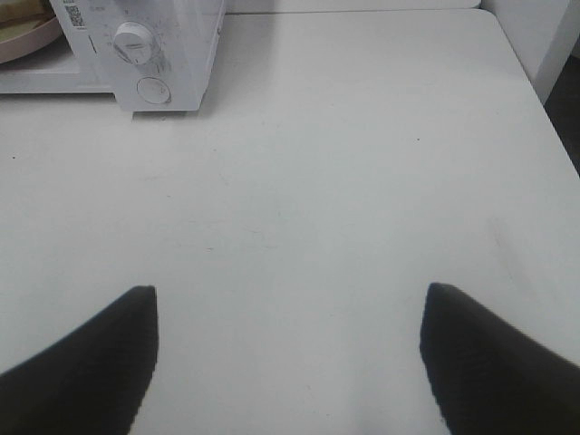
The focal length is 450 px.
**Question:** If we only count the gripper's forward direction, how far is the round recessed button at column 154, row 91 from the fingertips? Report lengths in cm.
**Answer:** Around 41.3cm.

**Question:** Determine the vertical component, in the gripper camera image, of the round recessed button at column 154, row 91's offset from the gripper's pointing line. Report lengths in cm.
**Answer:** 0.6cm up.

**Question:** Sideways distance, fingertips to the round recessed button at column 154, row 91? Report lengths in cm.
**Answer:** 14.1cm to the left.

